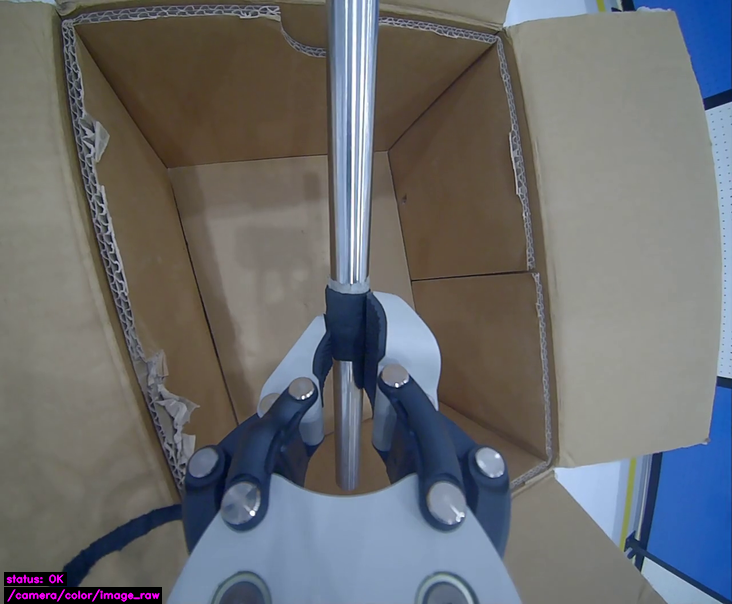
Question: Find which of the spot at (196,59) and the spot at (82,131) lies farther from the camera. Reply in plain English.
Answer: The spot at (196,59), by depth.

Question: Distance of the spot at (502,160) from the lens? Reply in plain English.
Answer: Roughly 17.4 cm.

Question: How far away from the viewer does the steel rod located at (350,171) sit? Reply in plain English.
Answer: Its depth is about 8.9 cm.

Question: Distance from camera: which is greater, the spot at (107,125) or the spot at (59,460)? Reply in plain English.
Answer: The spot at (107,125), it's more distant.

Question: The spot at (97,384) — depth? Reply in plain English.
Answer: Around 9.9 cm.

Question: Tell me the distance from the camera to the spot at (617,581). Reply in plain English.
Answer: Looks like 14.2 cm.

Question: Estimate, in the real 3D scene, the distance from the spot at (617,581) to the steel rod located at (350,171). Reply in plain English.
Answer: 26.4 cm or so.

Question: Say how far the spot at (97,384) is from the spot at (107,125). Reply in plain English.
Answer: Around 11.8 cm, point to point.

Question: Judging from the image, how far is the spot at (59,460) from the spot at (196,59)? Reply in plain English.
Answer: 18.1 cm or so.

